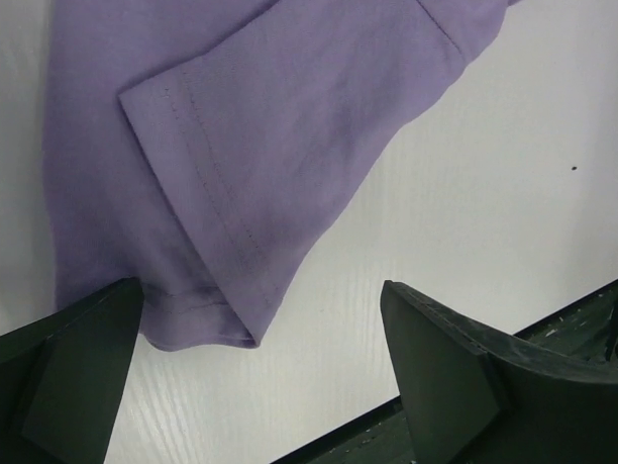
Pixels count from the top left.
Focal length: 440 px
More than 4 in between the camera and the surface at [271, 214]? Yes.
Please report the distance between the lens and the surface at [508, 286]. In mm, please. 289 mm.
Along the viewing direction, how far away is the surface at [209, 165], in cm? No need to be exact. 14 cm.
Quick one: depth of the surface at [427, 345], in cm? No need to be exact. 11 cm.
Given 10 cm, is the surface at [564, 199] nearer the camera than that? No.
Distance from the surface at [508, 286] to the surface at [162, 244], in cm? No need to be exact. 23 cm.
